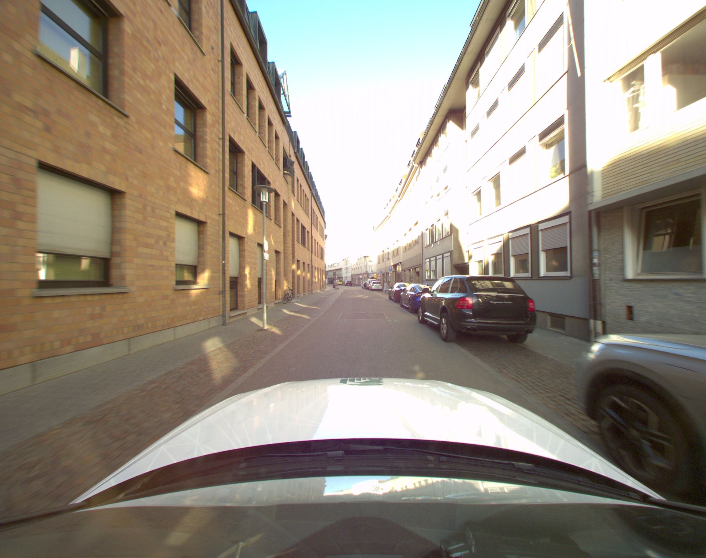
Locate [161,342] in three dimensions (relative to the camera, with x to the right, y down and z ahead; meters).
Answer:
(-4.98, 1.62, 6.69)

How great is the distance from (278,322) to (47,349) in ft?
20.7

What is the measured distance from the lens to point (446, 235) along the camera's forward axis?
16743 mm

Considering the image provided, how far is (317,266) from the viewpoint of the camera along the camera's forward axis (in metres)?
38.8

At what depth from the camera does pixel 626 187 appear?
5264mm

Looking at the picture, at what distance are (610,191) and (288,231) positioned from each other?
1825 cm

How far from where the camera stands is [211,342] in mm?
6907

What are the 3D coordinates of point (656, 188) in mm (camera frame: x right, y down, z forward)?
(5143, -1507, 4549)

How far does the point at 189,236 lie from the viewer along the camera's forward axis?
325 inches

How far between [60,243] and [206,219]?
13.5ft

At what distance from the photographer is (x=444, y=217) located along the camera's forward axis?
17.2m

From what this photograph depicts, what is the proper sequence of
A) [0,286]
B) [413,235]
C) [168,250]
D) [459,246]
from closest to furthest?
[0,286]
[168,250]
[459,246]
[413,235]

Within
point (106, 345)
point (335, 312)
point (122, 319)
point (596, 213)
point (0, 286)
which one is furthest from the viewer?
point (335, 312)

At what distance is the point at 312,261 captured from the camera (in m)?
33.5

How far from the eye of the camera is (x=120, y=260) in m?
5.72

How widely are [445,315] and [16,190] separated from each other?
26.1ft

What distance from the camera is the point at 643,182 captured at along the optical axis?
16.3 feet

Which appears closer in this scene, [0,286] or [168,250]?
[0,286]

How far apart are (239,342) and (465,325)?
5575 mm

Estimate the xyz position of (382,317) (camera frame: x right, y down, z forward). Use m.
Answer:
(1.01, 1.61, 10.85)

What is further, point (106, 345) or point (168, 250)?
point (168, 250)

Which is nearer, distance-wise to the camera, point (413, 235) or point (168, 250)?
point (168, 250)

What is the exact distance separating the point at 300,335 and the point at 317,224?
3263 cm
